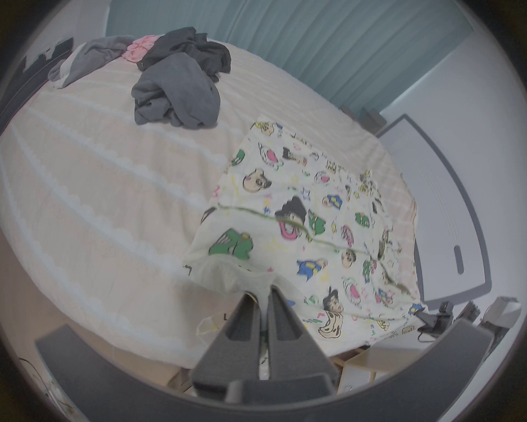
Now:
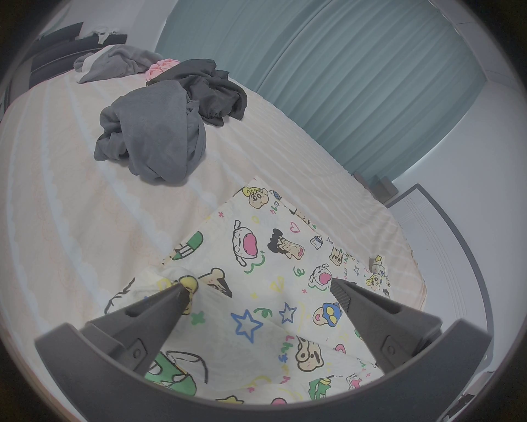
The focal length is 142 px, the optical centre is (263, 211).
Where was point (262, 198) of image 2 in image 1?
[269, 129]
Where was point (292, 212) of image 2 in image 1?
[293, 136]
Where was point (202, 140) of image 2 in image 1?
[216, 93]
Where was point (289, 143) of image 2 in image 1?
[274, 85]
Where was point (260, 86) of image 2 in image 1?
[230, 36]
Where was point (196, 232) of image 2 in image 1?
[239, 150]
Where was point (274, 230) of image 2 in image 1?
[284, 148]
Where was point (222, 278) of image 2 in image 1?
[262, 174]
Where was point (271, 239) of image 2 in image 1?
[283, 153]
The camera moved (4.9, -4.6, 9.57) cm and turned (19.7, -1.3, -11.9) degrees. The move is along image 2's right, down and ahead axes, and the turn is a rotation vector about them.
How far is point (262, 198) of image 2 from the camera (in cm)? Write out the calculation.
Match in image 1: (269, 129)
Lens distortion: too large to triangulate
Depth ≈ 23.2 cm
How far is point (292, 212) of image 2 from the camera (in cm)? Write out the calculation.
Match in image 1: (293, 136)
Lens distortion: too large to triangulate
Depth ≈ 25.3 cm
